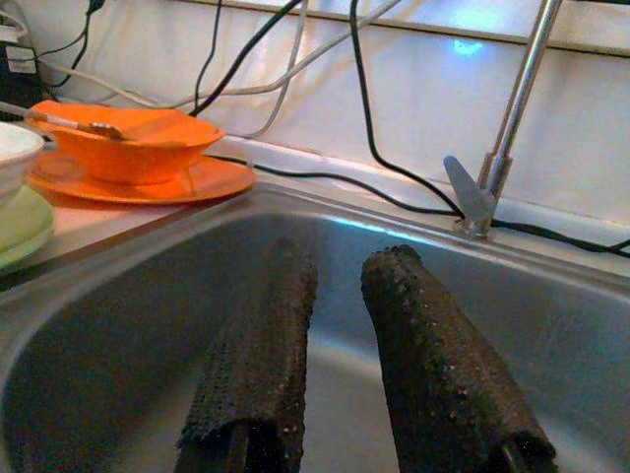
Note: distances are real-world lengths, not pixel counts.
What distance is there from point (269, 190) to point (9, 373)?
12.31 inches

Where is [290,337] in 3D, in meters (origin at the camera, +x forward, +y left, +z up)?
(0.064, 0.004, -0.017)

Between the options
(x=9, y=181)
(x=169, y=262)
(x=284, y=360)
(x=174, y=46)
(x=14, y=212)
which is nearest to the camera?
(x=284, y=360)

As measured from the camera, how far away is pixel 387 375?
0.081 meters

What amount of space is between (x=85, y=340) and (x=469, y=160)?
413 mm

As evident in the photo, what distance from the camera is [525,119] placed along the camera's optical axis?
42.2cm

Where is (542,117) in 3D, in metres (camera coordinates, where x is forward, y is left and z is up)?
(0.416, -0.243, 0.122)

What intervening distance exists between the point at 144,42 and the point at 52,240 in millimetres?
396

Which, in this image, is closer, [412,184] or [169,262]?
[169,262]

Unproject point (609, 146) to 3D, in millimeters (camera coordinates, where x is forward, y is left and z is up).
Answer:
(403, -305, 89)

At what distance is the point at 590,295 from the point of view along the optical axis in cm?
35.4

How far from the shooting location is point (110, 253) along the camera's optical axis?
27.2 centimetres

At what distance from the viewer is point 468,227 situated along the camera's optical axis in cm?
41.6

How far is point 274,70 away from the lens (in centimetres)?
48.6

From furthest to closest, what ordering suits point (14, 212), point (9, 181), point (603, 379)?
point (603, 379) → point (14, 212) → point (9, 181)

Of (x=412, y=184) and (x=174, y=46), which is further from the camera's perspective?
(x=174, y=46)

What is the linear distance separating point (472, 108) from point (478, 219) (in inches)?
5.34

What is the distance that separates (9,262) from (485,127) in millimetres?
442

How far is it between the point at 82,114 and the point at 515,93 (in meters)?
0.448

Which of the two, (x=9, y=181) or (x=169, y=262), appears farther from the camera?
(x=169, y=262)

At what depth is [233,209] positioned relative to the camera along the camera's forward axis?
15.46 inches

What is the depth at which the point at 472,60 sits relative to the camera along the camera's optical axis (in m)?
0.421

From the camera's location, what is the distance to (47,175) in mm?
366
